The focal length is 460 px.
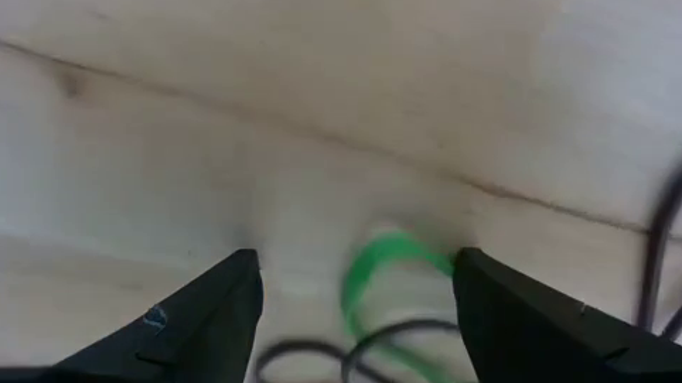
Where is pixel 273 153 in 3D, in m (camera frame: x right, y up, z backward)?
(-0.015, 0.008, -0.099)

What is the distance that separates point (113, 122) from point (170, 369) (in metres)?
0.059

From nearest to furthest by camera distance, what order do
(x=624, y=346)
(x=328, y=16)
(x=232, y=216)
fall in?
(x=624, y=346)
(x=328, y=16)
(x=232, y=216)

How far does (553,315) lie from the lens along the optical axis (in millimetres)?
73

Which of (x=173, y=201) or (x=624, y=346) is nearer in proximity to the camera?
(x=624, y=346)

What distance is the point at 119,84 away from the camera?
0.090 m

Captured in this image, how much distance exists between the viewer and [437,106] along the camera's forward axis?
95 millimetres

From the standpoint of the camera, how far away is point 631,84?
0.309ft

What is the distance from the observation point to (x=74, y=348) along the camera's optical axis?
128mm

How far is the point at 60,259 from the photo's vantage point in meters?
0.111

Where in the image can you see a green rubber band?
(384, 281)

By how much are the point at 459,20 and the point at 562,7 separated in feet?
0.062

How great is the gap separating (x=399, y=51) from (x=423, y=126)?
0.017m

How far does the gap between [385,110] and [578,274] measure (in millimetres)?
69

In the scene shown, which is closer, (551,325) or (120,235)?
(551,325)

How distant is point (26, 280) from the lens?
0.114 m

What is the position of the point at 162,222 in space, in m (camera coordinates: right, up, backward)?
(-0.042, -0.007, -0.107)

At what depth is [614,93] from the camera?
0.095m
